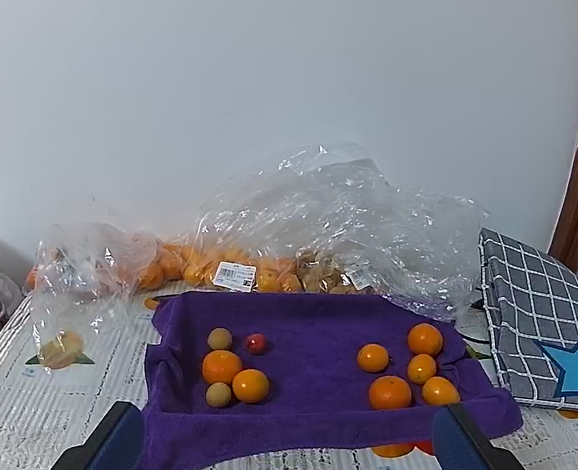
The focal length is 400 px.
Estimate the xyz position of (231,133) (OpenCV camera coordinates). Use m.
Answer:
(-0.086, -0.155, 0.584)

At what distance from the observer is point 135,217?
2.034ft

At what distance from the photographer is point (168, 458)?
27.2cm

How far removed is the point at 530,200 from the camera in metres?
0.669

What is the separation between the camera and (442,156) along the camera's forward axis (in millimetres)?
624

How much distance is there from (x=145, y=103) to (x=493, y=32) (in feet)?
1.853

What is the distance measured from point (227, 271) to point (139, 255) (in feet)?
0.423

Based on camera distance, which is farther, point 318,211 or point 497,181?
point 497,181

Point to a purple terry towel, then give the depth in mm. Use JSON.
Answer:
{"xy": [321, 367], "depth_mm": 414}

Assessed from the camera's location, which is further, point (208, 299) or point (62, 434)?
point (208, 299)

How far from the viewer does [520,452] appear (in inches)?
11.84

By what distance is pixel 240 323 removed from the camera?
475 mm

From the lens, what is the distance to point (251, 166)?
60.3cm

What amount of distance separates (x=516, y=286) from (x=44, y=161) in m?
0.768

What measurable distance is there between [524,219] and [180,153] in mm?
638

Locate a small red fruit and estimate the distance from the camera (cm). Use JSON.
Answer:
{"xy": [255, 343], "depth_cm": 42.3}

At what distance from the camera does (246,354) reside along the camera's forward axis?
0.427 metres

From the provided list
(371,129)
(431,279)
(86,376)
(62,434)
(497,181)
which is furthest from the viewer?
(497,181)

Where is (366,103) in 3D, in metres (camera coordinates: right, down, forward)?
(0.118, -0.205, 0.582)
